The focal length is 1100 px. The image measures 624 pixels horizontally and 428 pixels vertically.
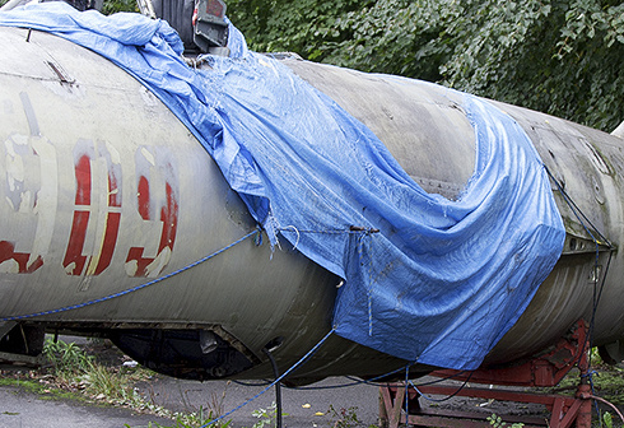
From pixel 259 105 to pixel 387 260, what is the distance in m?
1.09

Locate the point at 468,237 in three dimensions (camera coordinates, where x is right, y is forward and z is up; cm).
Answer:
(87, 613, -13)

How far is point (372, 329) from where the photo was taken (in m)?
5.83

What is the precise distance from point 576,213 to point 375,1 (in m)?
7.84

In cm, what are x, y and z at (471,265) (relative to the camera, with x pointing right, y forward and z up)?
(90, 618, -29)

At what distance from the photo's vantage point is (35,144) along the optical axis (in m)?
4.45

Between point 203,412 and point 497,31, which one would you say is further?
point 497,31

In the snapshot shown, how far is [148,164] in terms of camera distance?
4.78 meters

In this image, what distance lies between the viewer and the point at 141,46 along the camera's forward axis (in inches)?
206

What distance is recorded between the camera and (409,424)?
8.70m

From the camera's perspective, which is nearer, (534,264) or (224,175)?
(224,175)

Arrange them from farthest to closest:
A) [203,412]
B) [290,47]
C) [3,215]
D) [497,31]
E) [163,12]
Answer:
1. [290,47]
2. [497,31]
3. [203,412]
4. [163,12]
5. [3,215]

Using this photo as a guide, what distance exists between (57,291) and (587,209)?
390 centimetres

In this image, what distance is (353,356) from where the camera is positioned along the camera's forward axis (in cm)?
609

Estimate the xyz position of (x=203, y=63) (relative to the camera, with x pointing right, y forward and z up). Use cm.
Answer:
(-53, 544, 74)

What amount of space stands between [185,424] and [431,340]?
8.81 ft

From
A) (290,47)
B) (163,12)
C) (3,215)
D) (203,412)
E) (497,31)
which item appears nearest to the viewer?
(3,215)

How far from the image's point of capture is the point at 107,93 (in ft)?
16.1

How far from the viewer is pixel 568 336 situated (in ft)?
25.0

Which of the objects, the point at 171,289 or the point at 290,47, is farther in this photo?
the point at 290,47

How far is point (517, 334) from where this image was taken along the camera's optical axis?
23.1 feet

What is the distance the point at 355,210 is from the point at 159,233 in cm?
116

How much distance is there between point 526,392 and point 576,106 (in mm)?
6647
